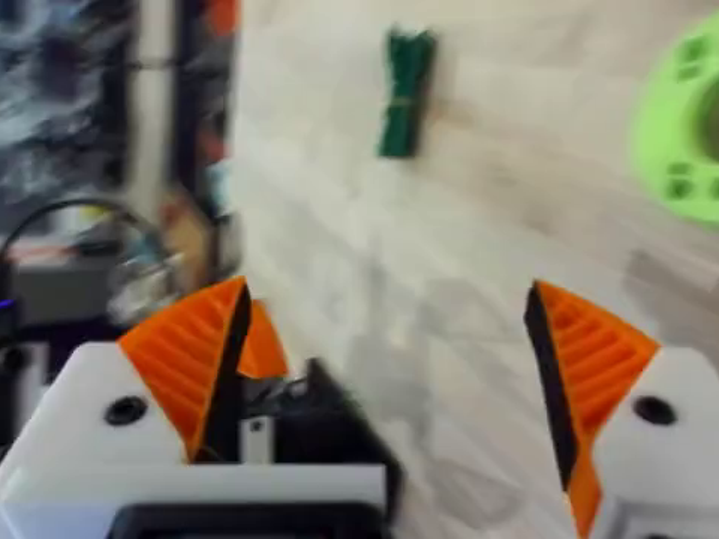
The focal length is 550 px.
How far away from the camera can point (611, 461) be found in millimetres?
93

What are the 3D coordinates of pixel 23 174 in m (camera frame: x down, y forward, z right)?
(-0.677, 3.934, -2.383)

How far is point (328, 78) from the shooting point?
576mm

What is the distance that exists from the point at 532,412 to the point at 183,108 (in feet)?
6.304

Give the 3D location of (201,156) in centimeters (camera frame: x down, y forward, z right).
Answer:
(-41.9, 203.2, -58.2)

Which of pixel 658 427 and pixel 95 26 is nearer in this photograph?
pixel 658 427

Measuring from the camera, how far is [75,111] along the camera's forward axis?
3289 mm

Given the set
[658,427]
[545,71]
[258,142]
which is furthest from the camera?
[258,142]

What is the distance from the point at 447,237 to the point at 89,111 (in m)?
3.237

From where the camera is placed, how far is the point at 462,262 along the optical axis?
399 millimetres

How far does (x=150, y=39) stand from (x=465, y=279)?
2228 mm

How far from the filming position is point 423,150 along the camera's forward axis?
0.435m

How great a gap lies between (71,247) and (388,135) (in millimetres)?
3018

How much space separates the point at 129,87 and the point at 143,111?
46.0 cm

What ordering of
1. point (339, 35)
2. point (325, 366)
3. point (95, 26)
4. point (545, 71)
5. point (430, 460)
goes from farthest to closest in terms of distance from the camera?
point (95, 26) > point (325, 366) > point (339, 35) > point (430, 460) > point (545, 71)

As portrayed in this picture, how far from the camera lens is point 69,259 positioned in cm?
283.1

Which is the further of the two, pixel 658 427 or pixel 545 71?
pixel 545 71

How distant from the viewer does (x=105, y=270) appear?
275.0 centimetres

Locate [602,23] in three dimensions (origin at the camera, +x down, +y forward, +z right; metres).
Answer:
(-0.131, 0.286, 0.130)

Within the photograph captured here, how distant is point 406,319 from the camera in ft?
1.523

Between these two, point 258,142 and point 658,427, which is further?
point 258,142

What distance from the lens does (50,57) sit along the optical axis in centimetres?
336.8

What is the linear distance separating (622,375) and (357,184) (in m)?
0.433
